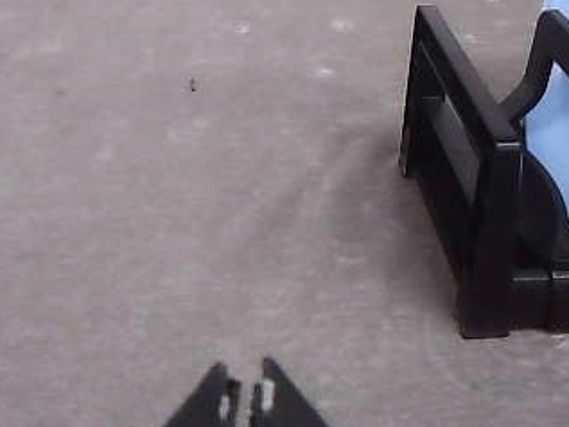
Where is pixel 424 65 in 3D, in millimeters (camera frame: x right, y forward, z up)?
(59, 347, 63)

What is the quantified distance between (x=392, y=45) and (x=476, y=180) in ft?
0.823

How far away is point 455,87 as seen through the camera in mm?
290

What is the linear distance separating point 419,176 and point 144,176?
12.5cm

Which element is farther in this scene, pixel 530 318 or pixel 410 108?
pixel 410 108

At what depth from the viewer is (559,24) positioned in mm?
323

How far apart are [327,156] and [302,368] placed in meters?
0.139

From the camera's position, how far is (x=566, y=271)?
0.280 meters

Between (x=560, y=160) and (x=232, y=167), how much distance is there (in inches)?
5.67

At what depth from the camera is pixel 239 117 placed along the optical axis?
0.423 m

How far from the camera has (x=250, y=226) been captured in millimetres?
342

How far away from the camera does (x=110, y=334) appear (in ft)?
0.949

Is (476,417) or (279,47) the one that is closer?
(476,417)

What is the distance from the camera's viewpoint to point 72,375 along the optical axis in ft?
0.894

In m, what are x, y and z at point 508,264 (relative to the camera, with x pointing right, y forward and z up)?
(0.073, 0.272, -0.017)

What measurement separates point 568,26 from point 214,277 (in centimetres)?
16.7

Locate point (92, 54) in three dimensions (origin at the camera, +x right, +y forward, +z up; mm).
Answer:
(-117, 491, 97)

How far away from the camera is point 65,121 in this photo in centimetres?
42.0

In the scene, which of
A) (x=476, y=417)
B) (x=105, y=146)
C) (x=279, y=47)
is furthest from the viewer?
(x=279, y=47)

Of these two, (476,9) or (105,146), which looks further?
(476,9)

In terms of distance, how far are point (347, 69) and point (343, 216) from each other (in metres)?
0.148

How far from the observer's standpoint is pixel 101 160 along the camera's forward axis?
0.388m

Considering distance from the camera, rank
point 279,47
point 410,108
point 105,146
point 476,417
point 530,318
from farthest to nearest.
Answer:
point 279,47 → point 105,146 → point 410,108 → point 530,318 → point 476,417
